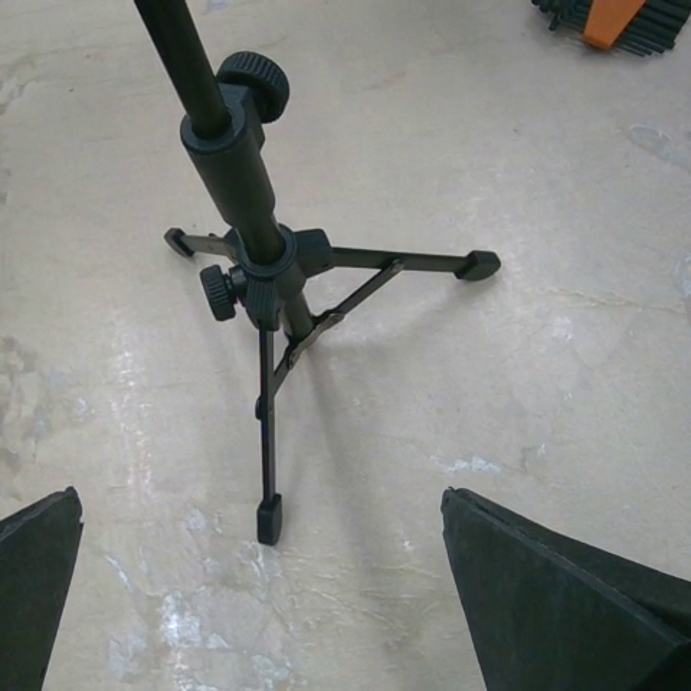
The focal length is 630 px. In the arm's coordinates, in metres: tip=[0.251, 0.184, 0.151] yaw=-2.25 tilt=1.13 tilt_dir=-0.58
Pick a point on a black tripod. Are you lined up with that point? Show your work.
Black tripod: at (235, 100)
Spot straight below the gripper: (329, 552)
Error right in the image ~ -0.002 m
Error up in the image ~ 0.105 m
Image right, in the arm's axes = (cos(yaw), sin(yaw)) = (cos(-2.25), sin(-2.25)) = (-0.628, -0.778)
Image up, in the arm's axes = (-sin(yaw), cos(yaw)) = (0.778, -0.628)
Move = error right * image right + error up * image up = -0.002 * (-0.628, -0.778) + 0.105 * (0.778, -0.628) = (0.083, -0.064) m
Target = tip + move = (0.251, 0.184) + (0.083, -0.064) = (0.334, 0.120) m
Length of the move = sqrt(0.083**2 + (-0.064)**2) = 0.105 m
Lined up (within 0.02 m)? 0.105 >= 0.02, so no
